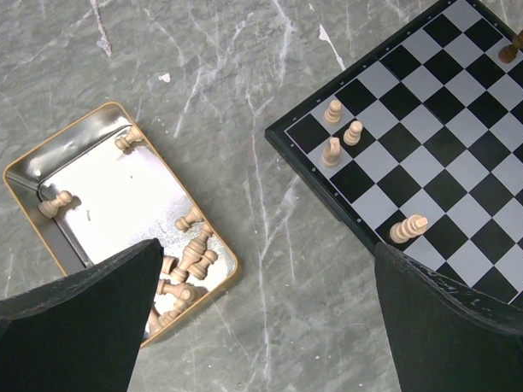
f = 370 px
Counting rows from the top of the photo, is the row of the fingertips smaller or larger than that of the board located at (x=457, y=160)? larger
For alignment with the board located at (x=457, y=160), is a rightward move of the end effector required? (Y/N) Y
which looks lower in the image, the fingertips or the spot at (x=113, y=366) the spot at (x=113, y=366)
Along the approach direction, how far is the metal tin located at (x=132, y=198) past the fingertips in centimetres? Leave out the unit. 14.8
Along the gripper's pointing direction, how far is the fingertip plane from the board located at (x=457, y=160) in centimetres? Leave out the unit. 18.2
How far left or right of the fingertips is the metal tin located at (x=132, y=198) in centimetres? 13.8 left
